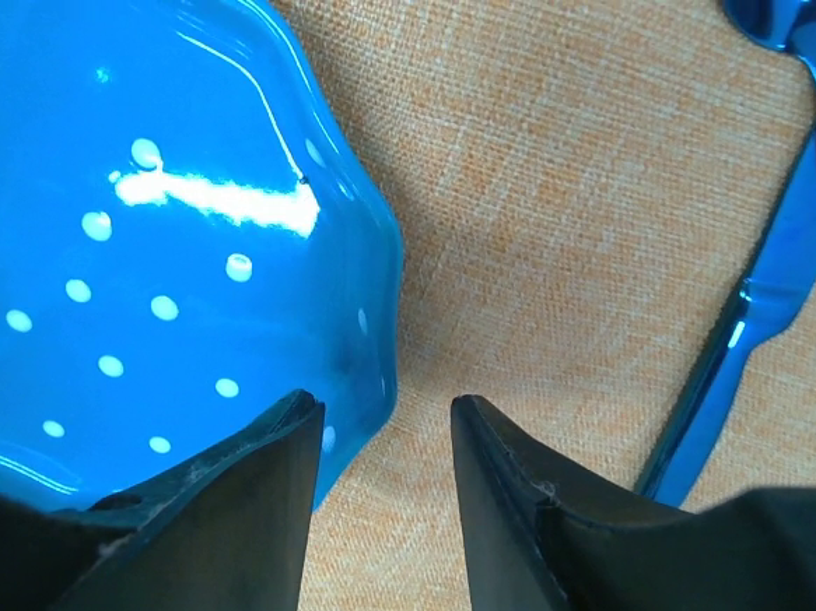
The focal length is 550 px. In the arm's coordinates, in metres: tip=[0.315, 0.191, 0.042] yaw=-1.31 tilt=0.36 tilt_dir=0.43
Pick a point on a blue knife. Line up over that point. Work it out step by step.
Blue knife: at (791, 255)
Going straight down, the gripper lands at: (388, 370)
Offset right in the image ≈ 0.107 m
Offset up in the image ≈ 0.037 m
Image right, in the arm's axes = (cos(yaw), sin(yaw)) = (cos(-1.31), sin(-1.31)) = (0.258, -0.966)
Image up, in the arm's axes = (-sin(yaw), cos(yaw)) = (0.966, 0.258)
Move = offset right · image right + offset up · image up = 0.107 · (0.258, -0.966) + 0.037 · (0.966, 0.258) = (0.063, -0.094) m
Goal = tip + move = (0.315, 0.191) + (0.063, -0.094) = (0.378, 0.097) m
Length of the move = √(0.063² + (-0.094)²) = 0.113 m
Lined up before the move (within 0.02 m)? 0.113 ≥ 0.02, so no
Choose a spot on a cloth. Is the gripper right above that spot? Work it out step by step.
Cloth: at (580, 160)
Going straight down, the gripper lands at: (388, 370)
Offset right in the image ≈ 0.047 m
Offset up in the image ≈ 0.061 m
Image right, in the arm's axes = (cos(yaw), sin(yaw)) = (cos(-1.31), sin(-1.31)) = (0.258, -0.966)
Image up, in the arm's axes = (-sin(yaw), cos(yaw)) = (0.966, 0.258)
Move = offset right · image right + offset up · image up = 0.047 · (0.258, -0.966) + 0.061 · (0.966, 0.258) = (0.071, -0.030) m
Goal = tip + move = (0.315, 0.191) + (0.071, -0.030) = (0.386, 0.161) m
Length of the move = √(0.071² + (-0.030)²) = 0.077 m
Lined up (within 0.02 m)? 0.077 ≥ 0.02, so no
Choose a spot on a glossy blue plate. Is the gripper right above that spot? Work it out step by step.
Glossy blue plate: at (175, 241)
Going straight down, the gripper lands at: (388, 370)
Offset right in the image ≈ -0.060 m
Offset up in the image ≈ 0.037 m
Image right, in the arm's axes = (cos(yaw), sin(yaw)) = (cos(-1.31), sin(-1.31)) = (0.258, -0.966)
Image up, in the arm's axes = (-sin(yaw), cos(yaw)) = (0.966, 0.258)
Move = offset right · image right + offset up · image up = -0.060 · (0.258, -0.966) + 0.037 · (0.966, 0.258) = (0.020, 0.068) m
Goal = tip + move = (0.315, 0.191) + (0.020, 0.068) = (0.335, 0.259) m
Length of the move = √(0.020² + 0.068²) = 0.071 m
Lined up (within 0.02 m)? 0.071 ≥ 0.02, so no
